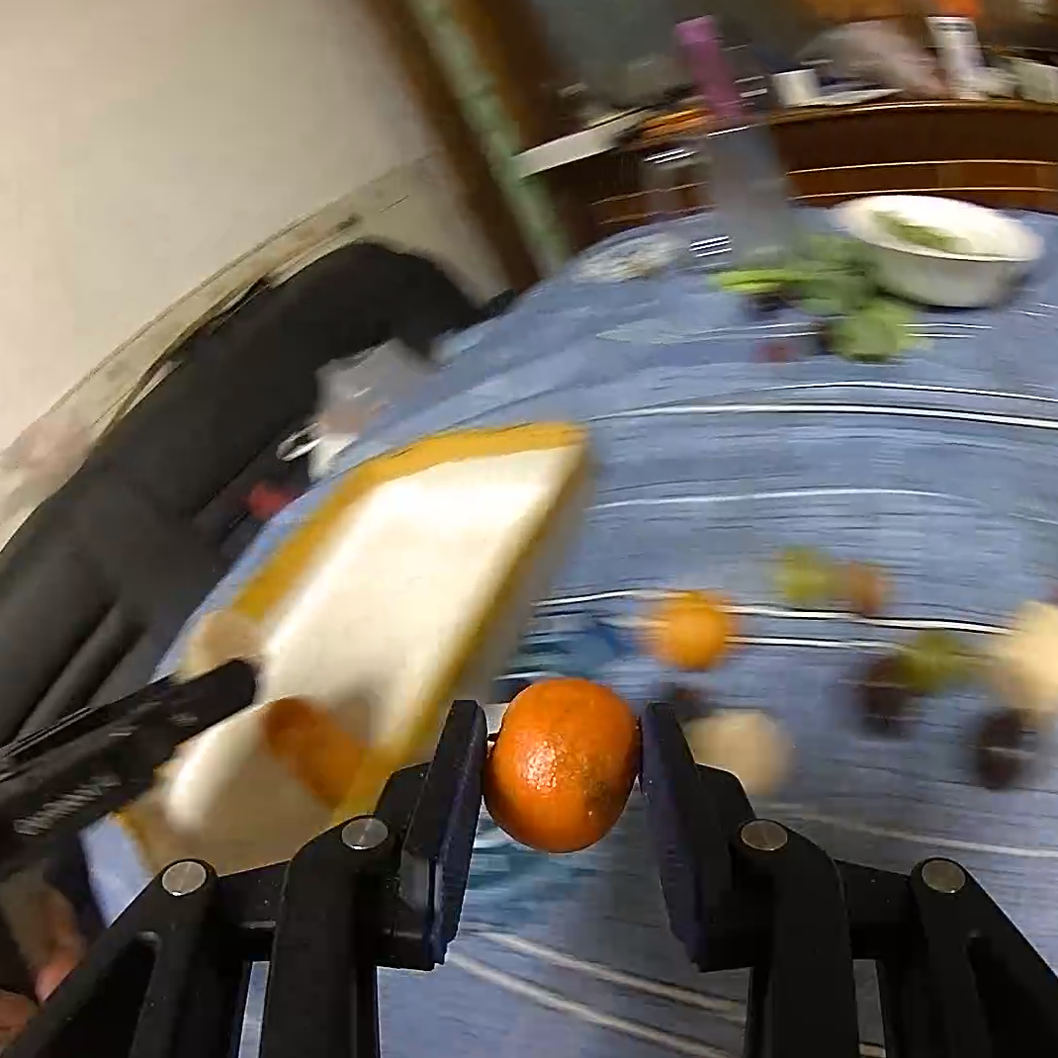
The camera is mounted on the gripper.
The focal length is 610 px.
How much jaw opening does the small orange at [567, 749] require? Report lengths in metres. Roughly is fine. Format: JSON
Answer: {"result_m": 0.03}
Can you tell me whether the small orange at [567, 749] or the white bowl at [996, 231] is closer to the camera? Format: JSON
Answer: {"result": "small orange"}
